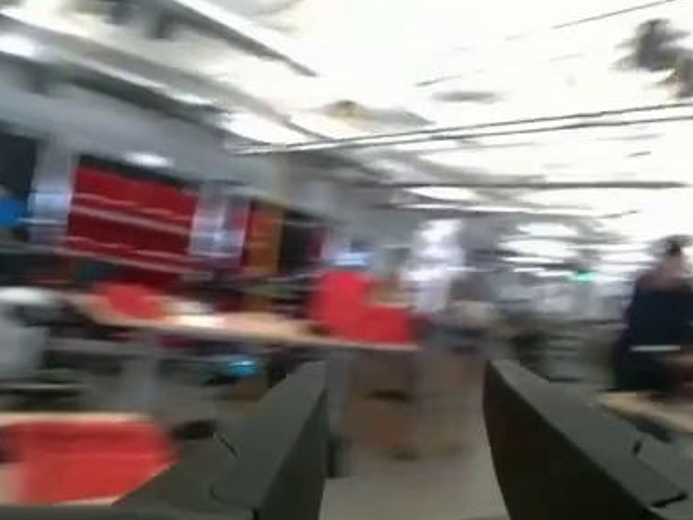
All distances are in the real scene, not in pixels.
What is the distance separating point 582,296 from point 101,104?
3.906 m

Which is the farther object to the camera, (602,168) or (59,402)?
(602,168)

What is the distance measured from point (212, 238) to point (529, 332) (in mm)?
2460

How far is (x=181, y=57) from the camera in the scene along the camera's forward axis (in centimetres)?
475.2

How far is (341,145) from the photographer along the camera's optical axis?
5187 millimetres

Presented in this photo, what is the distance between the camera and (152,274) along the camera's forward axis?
4157 mm

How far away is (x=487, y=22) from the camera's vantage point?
3759 mm

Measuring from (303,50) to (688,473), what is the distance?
186.04 inches

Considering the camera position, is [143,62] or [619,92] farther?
[143,62]

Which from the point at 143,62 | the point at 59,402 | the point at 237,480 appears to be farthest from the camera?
the point at 143,62

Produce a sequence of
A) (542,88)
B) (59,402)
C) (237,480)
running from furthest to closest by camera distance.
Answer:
(542,88) > (59,402) > (237,480)

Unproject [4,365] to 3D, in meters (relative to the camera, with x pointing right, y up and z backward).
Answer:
(-1.975, -0.612, -3.376)

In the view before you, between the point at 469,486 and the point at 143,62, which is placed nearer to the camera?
the point at 469,486

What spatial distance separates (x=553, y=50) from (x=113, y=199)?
309.7 cm

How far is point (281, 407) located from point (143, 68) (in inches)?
202.20

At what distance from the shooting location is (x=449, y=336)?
409.6 cm

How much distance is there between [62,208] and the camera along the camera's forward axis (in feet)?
13.069

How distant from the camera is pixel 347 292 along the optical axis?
3.308 metres

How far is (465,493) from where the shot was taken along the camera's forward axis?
348.0 centimetres

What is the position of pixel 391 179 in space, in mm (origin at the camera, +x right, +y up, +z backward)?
(391, 695, -5189)

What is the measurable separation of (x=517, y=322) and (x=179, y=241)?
8.353ft

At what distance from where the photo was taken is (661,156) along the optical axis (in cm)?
393.0

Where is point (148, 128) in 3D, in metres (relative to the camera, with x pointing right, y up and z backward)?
(-1.577, 1.044, -4.752)
